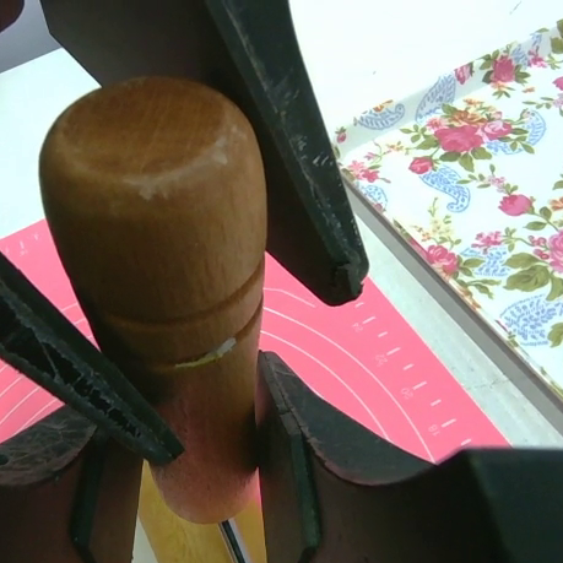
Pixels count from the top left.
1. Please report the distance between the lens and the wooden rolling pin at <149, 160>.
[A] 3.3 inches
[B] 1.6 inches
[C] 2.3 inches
C
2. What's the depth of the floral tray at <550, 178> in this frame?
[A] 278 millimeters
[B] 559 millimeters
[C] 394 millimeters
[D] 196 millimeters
A
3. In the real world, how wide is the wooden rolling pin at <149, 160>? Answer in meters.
0.024 meters
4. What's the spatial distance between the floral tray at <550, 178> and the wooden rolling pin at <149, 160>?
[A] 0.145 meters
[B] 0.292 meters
B
